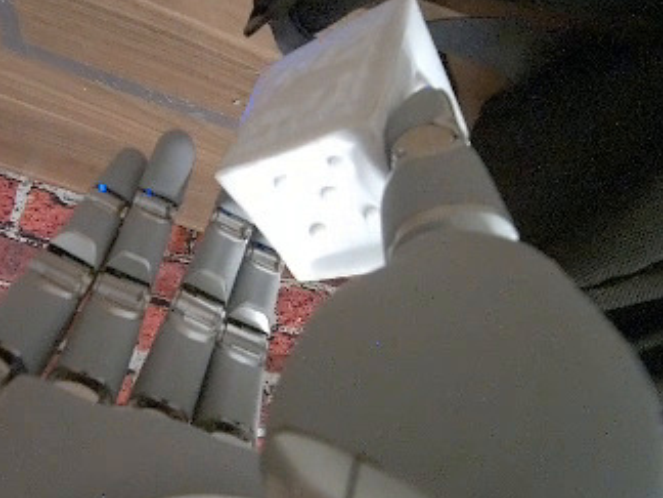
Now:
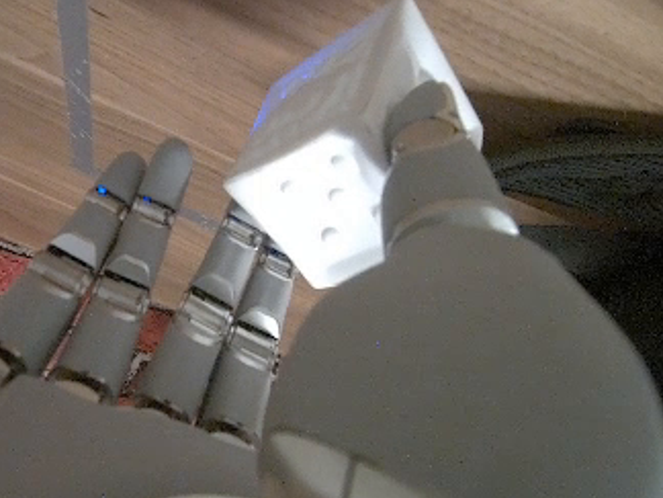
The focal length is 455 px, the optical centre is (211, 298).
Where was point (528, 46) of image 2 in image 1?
out of view
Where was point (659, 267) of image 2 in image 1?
[595, 60]
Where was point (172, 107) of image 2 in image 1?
out of view
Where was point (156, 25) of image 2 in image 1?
out of view
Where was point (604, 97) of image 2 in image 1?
out of view
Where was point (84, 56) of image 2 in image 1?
out of view
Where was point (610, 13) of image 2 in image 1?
out of view
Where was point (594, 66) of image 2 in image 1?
out of view
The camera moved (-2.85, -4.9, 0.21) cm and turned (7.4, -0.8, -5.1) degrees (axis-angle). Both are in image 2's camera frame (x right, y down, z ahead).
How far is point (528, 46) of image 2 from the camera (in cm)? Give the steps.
Same point in image 1: out of view, so can't triangulate
Estimated depth ≈ 19.3 cm
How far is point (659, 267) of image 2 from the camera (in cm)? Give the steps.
Same point in image 1: (595, 60)
Lens distortion: small, but non-square pixels can throw off triangulation
Estimated depth ≈ 24.3 cm
